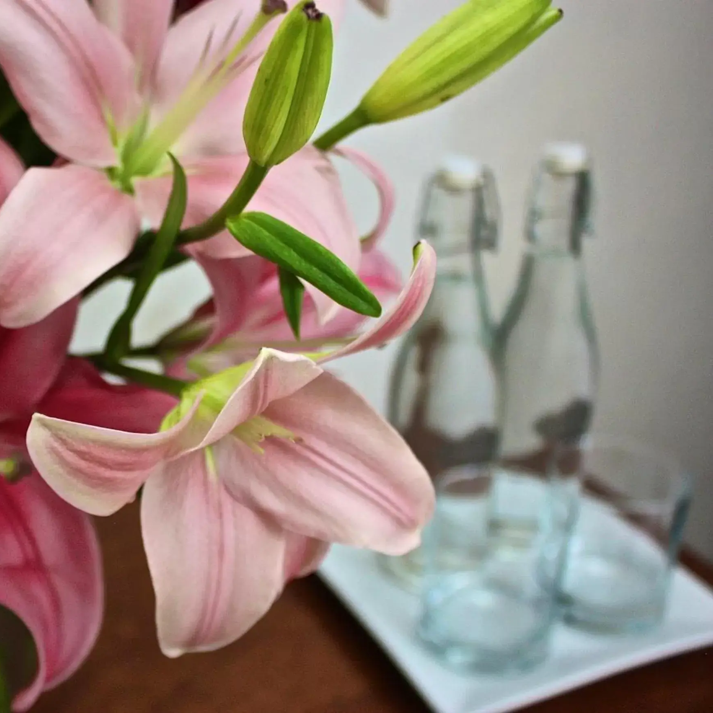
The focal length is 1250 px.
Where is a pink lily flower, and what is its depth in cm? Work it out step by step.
Pixel: (251, 481)
Endpoints: (78, 507), (389, 427)
Span in the image = sqrt((389 - 78)^2 + (507 - 427)^2) = 321 px
True span: about 11.7 cm
Depth = focal length * true span / span in the image = 1250 * 11.7 / 321 = 45.6 cm
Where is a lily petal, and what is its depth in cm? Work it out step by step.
Pixel: (332, 472)
Endpoints: (225, 439), (431, 510)
Span in the image = sqrt((431 - 225)^2 + (510 - 439)^2) = 218 px
True span: about 8.0 cm
Depth = focal length * true span / span in the image = 1250 * 8.0 / 218 = 45.9 cm
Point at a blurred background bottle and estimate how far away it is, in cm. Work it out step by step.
Pixel: (449, 339)
Endpoints: (414, 586), (468, 159)
Span in the image = sqrt((468 - 414)^2 + (586 - 159)^2) = 430 px
True span: about 29.9 cm
Depth = focal length * true span / span in the image = 1250 * 29.9 / 430 = 86.9 cm
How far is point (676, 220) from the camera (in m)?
1.136
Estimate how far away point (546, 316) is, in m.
0.908
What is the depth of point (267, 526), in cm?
46.3
